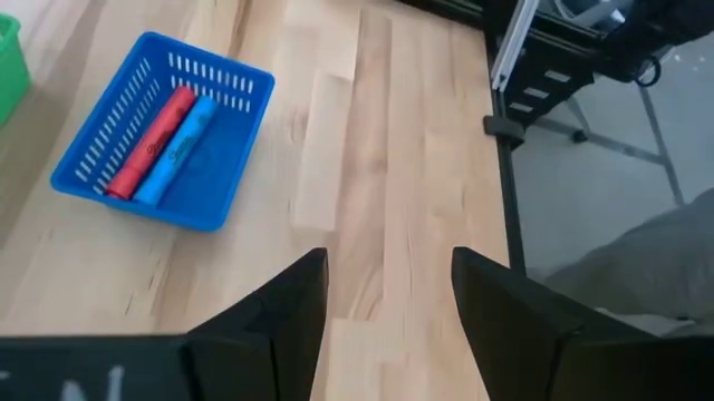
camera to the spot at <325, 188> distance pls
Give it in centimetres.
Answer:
36.4 centimetres
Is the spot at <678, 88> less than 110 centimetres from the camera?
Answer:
no
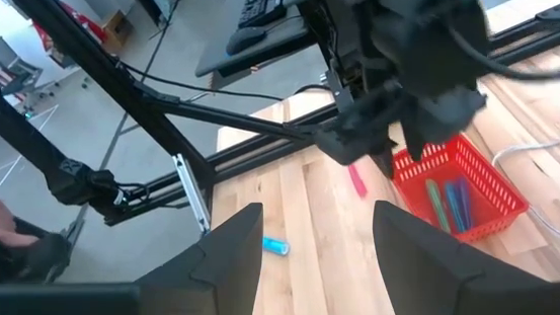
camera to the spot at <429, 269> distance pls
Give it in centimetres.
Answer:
7.0 centimetres
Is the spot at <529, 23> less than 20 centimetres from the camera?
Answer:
no
